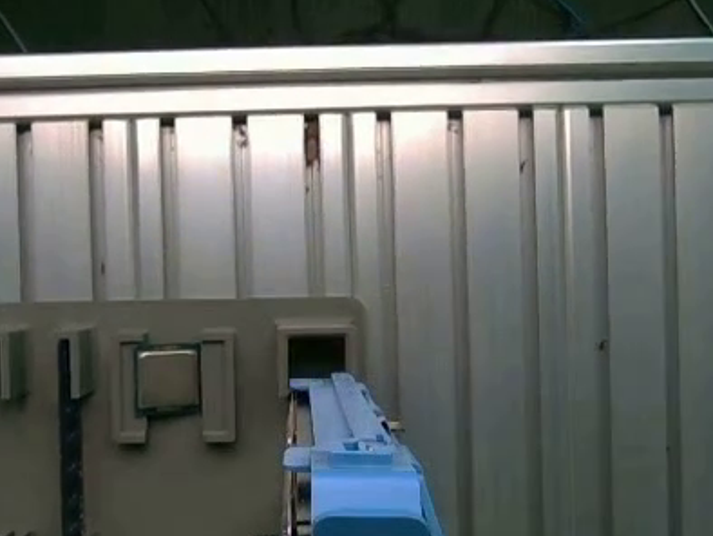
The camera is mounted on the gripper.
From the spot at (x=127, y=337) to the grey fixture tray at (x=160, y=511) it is four inches.
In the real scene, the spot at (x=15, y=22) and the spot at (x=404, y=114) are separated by forty-two inches, point to point.
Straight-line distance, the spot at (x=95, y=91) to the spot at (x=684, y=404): fifteen inches.
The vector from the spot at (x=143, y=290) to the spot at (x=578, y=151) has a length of ten inches.
